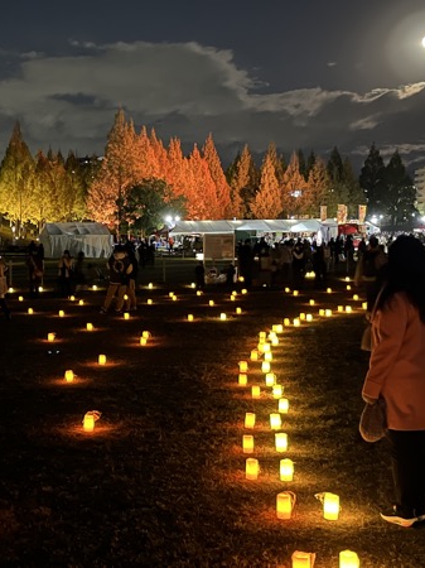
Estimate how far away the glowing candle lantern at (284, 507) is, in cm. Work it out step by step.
Opposite edges: (285, 491), (285, 519)
Actual size ≈ 20.7 cm
Apparent size = 519 - 491 = 28 px
Focal length ≈ 730 px
Distance = focal length * actual size / apparent size = 730 * 20.7 / 28 = 539.7 cm
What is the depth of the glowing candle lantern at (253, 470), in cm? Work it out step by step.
Opposite edges: (252, 457), (252, 480)
Actual size ≈ 19.1 cm
Apparent size = 480 - 457 = 23 px
Distance = focal length * actual size / apparent size = 730 * 19.1 / 23 = 606.2 cm
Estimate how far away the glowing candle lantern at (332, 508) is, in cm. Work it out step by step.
Opposite edges: (331, 492), (331, 520)
Actual size ≈ 20.1 cm
Apparent size = 520 - 492 = 28 px
Distance = focal length * actual size / apparent size = 730 * 20.1 / 28 = 524.0 cm
